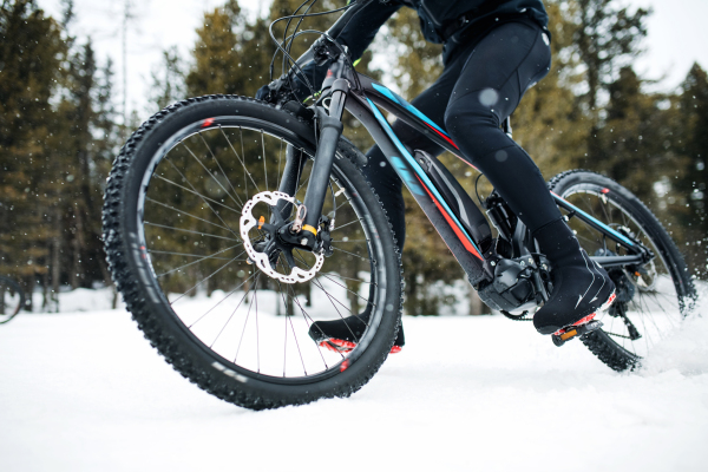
50 centimetres wide hole, the disc brake rotor at (264,256) pass or not yes
Can you estimate how wide the down tube at (423,191) actually is, in centimetres? 6.0 centimetres
Ranking the down tube at (423,191) and the knobby black tire at (174,327) by distance from the camera, which comes out farther? the down tube
